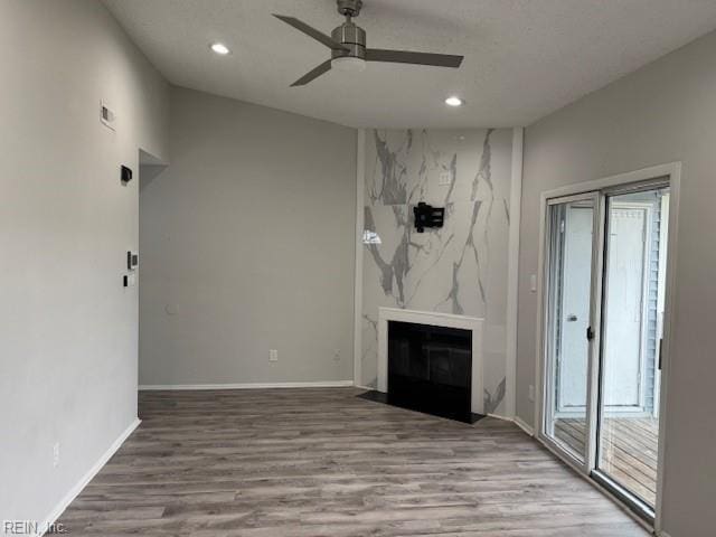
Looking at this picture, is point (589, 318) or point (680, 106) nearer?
point (680, 106)

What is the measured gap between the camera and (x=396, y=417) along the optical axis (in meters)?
4.36

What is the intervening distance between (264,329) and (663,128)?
156 inches

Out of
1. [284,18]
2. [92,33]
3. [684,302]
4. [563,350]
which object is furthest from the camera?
[563,350]

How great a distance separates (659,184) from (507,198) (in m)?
1.79

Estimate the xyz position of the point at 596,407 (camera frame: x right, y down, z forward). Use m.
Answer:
(1.66, 0.97, 3.31)

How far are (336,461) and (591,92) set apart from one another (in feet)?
10.5

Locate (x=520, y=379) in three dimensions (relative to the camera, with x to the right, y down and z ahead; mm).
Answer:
(1474, 1008, 4316)

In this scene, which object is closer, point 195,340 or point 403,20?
point 403,20

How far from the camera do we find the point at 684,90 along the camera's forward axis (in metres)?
2.53

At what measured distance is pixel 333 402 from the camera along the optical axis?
476cm

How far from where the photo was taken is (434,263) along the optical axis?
4812mm

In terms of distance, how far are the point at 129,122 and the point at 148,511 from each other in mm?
2734

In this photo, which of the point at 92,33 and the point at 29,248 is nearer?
the point at 29,248

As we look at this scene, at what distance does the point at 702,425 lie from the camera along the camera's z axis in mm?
2373

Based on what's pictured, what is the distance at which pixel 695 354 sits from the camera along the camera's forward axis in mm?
2426

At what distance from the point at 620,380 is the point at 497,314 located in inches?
44.8

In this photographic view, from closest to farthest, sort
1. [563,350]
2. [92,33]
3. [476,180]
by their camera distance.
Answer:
1. [92,33]
2. [563,350]
3. [476,180]

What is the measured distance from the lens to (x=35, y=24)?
2285 millimetres

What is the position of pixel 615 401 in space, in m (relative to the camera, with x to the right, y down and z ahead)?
(2.17, 1.11, 4.00)

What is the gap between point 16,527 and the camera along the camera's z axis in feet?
7.33

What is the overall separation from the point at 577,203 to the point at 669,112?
1.07 m

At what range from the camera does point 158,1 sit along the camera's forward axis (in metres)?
2.98
